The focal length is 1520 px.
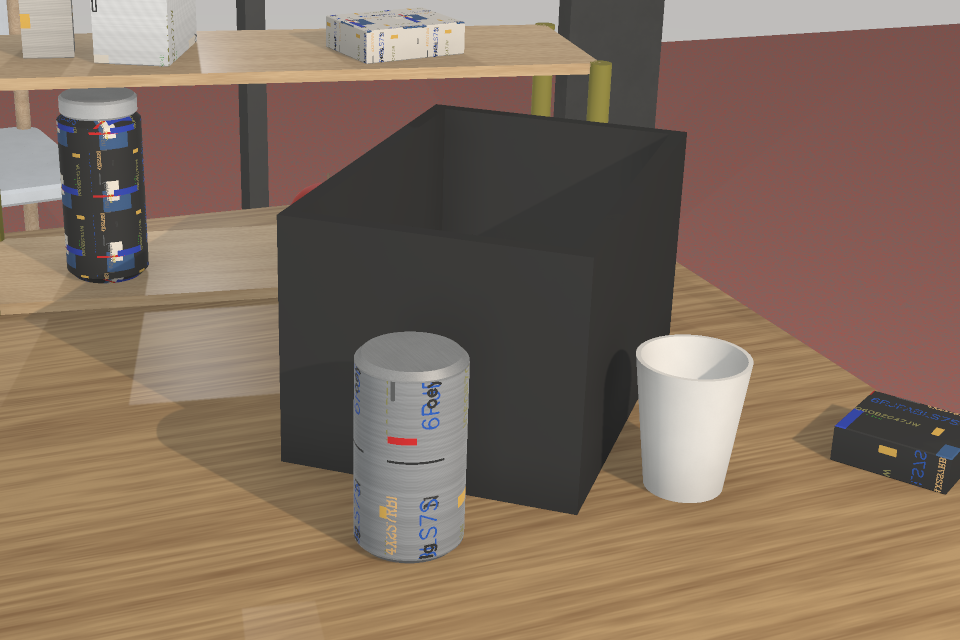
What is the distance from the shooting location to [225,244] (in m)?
1.358

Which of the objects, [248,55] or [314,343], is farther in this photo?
[248,55]

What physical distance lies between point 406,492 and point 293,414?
0.147m

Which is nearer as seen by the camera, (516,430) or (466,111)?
(516,430)

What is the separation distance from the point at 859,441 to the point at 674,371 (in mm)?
135

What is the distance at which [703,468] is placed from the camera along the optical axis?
95.3 cm

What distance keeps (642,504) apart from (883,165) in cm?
393.5

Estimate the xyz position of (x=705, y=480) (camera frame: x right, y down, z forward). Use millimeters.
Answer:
(142, 101, 958)

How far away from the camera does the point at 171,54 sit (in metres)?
1.202

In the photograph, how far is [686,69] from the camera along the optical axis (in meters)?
5.823

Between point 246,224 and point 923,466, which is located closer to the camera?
point 923,466

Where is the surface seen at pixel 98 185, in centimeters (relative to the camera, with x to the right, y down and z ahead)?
(-30.6, -10.8, 122.1)

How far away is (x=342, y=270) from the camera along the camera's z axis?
93.5 centimetres

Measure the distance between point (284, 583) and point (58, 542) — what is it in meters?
0.142

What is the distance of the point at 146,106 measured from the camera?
504.6cm

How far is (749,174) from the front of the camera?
4544mm

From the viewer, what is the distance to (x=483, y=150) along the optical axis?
3.905 ft
